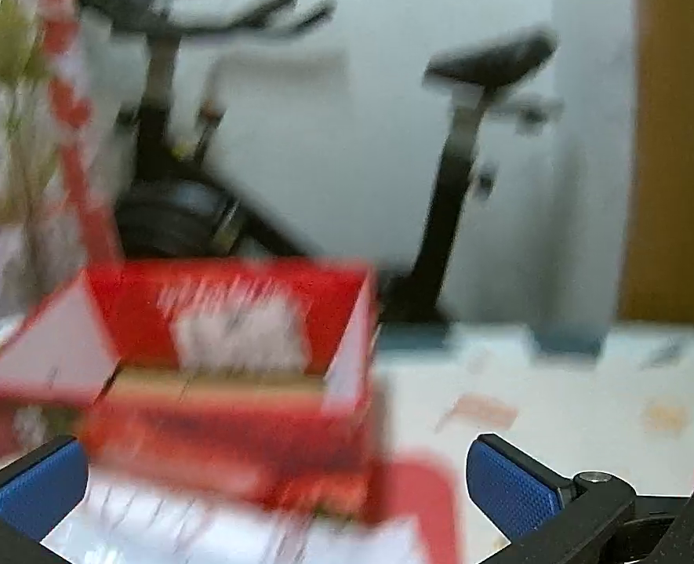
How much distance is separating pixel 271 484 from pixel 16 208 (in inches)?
25.19

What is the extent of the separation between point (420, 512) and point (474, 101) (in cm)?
75.2

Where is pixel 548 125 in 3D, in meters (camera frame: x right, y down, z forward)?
(0.458, -0.348, 1.230)

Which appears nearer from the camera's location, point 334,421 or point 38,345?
point 334,421

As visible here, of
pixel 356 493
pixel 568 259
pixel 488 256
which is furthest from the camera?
pixel 488 256

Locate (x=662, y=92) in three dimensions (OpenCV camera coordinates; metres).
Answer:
(0.396, -0.234, 0.624)

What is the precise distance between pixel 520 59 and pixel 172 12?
827 mm

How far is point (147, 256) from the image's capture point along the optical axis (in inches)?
44.66

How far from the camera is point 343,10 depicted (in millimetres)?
1187

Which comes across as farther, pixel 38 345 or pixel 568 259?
pixel 568 259

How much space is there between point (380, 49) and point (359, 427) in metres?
1.050

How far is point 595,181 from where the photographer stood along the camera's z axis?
0.943 m

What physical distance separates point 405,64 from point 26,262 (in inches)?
34.22

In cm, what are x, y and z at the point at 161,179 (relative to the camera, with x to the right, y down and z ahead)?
(-35.8, -20.3, 109.0)

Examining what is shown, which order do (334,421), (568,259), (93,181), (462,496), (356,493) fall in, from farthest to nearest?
1. (568,259)
2. (93,181)
3. (462,496)
4. (356,493)
5. (334,421)

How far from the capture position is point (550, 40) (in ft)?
2.813

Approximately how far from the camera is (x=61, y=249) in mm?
878

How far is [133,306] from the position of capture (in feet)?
1.863

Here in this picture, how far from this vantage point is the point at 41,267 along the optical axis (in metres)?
0.830

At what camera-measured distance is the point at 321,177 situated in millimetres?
1326

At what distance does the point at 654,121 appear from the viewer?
64.1 centimetres

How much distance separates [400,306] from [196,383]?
60.2 centimetres

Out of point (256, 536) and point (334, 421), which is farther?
point (334, 421)
